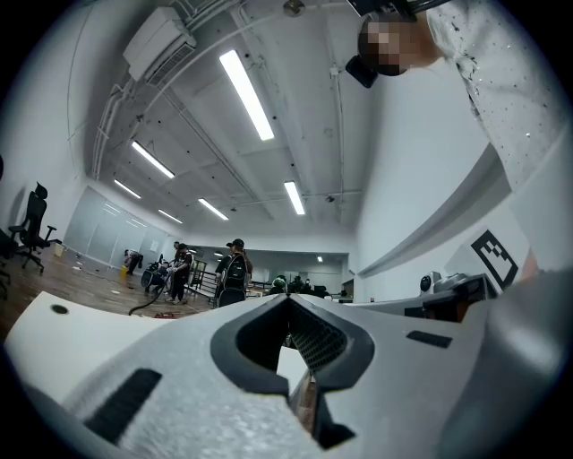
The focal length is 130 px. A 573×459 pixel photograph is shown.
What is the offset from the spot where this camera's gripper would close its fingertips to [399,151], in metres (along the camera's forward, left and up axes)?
(0.905, -1.137, 0.825)

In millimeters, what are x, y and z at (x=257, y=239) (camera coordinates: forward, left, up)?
(5159, 1128, -485)

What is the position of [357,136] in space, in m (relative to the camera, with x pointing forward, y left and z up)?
(1.865, -1.199, 1.527)

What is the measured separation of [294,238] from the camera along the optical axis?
478.8 cm

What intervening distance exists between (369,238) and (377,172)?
1.29m

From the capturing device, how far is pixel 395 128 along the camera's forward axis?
0.98 m

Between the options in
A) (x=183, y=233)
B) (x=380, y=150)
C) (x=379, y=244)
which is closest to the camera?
(x=380, y=150)

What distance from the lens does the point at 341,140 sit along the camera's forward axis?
184.4 centimetres

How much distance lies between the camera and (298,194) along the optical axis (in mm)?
2940

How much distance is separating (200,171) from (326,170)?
11.690 ft

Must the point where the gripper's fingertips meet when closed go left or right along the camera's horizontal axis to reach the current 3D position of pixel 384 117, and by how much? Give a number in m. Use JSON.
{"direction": "right", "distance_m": 1.161}

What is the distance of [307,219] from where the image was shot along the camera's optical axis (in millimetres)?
4924

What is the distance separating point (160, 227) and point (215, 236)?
265.7 cm

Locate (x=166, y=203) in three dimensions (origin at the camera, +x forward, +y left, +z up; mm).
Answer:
(5057, 5658, 1143)

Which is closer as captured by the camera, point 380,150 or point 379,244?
point 380,150

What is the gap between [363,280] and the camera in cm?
328.2

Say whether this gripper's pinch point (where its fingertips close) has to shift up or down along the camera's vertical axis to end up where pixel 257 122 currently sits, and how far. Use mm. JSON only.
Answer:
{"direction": "up", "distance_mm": 1465}

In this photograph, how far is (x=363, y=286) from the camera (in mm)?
3216

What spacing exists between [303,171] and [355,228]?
246.7cm

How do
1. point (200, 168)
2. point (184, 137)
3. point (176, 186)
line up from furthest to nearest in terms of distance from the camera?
point (176, 186)
point (200, 168)
point (184, 137)

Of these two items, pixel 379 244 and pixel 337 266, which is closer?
pixel 379 244

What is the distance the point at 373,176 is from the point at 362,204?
115.2 centimetres

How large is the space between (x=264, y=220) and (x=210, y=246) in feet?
9.09

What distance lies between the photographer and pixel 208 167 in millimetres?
3333

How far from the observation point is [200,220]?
21.117ft

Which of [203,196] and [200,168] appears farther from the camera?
[203,196]

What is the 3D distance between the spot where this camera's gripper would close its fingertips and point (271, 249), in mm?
4819
